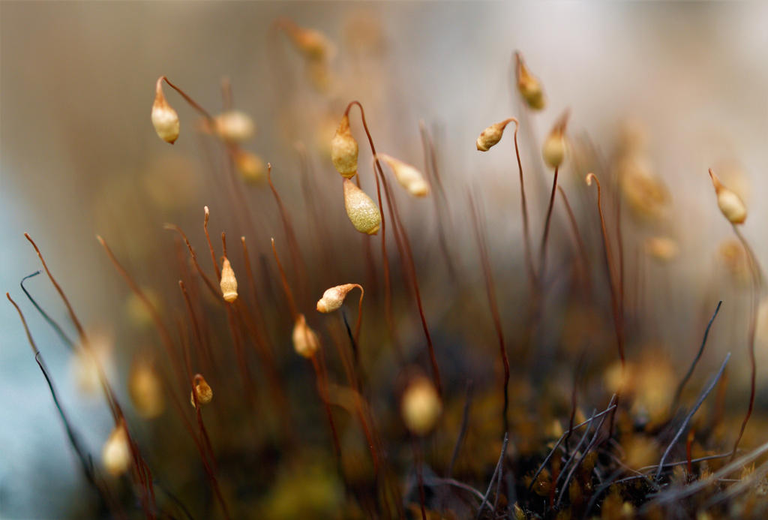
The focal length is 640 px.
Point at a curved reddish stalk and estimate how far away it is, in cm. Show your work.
Position in the image: (109, 396)
Opposite edges: (26, 232), (153, 516)
Apparent size = sqrt((153 - 26)^2 + (516 - 232)^2) = 311 px
Physical size: about 1.5 cm
Distance = focal length * physical size / apparent size = 640 * 1.5 / 311 = 3.1 cm
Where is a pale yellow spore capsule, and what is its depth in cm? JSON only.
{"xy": [164, 116], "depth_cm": 3.0}
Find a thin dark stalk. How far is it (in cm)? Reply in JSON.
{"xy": [691, 415], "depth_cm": 3.1}
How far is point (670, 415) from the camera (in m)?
0.037
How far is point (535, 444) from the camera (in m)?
0.036
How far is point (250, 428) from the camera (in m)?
0.042
